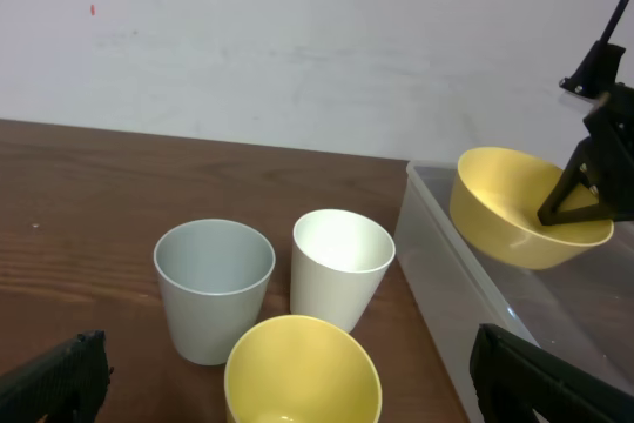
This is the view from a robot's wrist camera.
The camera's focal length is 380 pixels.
Q: By how much should the gripper move forward to bring its tips level with the yellow cup at (505, 181)? Answer in a sentence.
A: The yellow cup at (505, 181) is 26.3 centimeters ahead.
Q: By how much should the gripper move forward to bring its tips level with the white cup at (343, 248)? Answer in a sentence.
A: The white cup at (343, 248) is 20.5 centimeters ahead.
Q: By how much should the gripper move forward to bring its tips level with the container at (578, 306)? Answer in a sentence.
A: The container at (578, 306) is 22.8 centimeters ahead.
Q: Need the left-right offset of the yellow cup at (505, 181) wrt the fingertips. Answer in a sentence.
A: That's 21.0 centimeters to the right.
Q: The container at (578, 306) sits on which side of the fingers, left or right? Answer in a sentence.
A: I'd say right.
Q: How should I move, left or right, to get my gripper in line with the white cup at (343, 248)? Answer in a sentence.
A: That's right.
